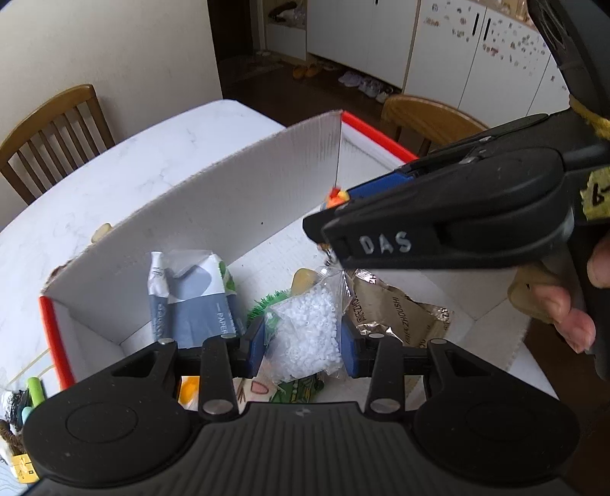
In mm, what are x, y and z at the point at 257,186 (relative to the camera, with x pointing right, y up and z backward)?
(-36, 55, -224)

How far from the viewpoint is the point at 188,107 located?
1.053 m

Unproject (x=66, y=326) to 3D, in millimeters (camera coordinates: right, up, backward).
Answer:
(-156, -47, -137)

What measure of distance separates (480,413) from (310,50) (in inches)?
103.53

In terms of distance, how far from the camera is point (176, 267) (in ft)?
0.603

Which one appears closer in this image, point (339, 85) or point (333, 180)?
point (333, 180)

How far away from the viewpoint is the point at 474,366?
2.85 inches

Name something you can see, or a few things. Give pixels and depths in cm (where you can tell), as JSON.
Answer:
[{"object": "blue-grey tissue pack", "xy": [191, 301], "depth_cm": 18.1}, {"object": "green marker", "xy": [36, 389]}, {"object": "gold foil packet", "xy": [393, 317], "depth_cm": 19.5}, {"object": "toy", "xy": [336, 197]}]

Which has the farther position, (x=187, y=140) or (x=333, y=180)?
(x=187, y=140)

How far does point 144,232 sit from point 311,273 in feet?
0.454

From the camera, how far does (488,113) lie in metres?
1.235

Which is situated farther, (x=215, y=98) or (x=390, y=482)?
(x=215, y=98)

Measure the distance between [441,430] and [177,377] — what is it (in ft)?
0.255

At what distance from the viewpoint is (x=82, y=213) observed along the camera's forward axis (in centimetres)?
31.1

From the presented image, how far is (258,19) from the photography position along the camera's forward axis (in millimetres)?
2065

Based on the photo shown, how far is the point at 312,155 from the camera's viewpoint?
0.242 m

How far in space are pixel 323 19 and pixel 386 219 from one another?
2393 millimetres

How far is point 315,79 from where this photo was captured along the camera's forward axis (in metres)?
2.069
